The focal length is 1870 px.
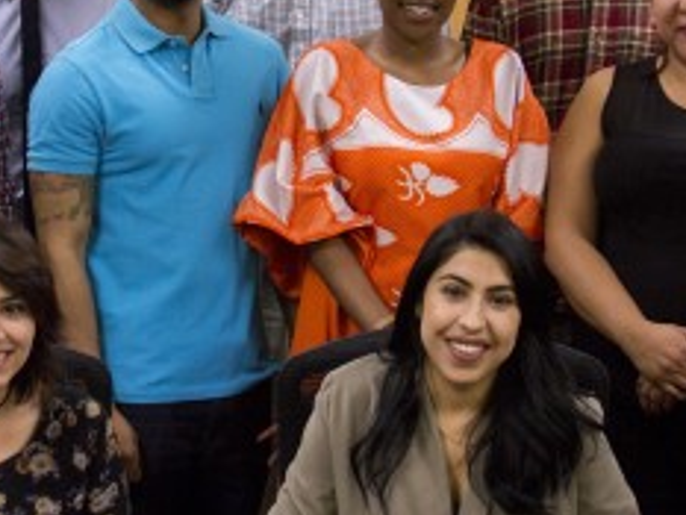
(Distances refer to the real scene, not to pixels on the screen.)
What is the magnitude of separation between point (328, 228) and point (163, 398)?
38 cm

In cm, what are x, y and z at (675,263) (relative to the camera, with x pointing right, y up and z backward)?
(52, -1, -291)

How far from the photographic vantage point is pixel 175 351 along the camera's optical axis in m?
3.00

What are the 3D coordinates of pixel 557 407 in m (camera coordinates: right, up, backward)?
(0.30, -0.21, -2.58)

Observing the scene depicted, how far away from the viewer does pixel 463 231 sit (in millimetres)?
2593

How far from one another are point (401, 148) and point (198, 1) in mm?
438

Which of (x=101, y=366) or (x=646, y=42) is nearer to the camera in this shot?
(x=101, y=366)

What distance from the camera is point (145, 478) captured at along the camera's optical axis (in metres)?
2.99

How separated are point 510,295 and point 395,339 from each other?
0.19 metres

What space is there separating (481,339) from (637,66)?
27.9 inches

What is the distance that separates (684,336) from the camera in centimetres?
286

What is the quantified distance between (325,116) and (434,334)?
571mm

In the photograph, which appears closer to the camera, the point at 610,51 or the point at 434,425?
the point at 434,425

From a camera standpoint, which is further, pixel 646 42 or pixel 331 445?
pixel 646 42

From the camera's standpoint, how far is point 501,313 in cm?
256

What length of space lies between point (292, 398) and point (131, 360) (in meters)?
0.39

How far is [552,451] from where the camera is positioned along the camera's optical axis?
2.56 m

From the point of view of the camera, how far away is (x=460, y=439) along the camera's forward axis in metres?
2.61

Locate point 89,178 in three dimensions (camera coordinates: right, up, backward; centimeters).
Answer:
(-41, 13, -299)

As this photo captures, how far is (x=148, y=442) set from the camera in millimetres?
2997

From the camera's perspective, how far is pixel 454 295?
2.57m
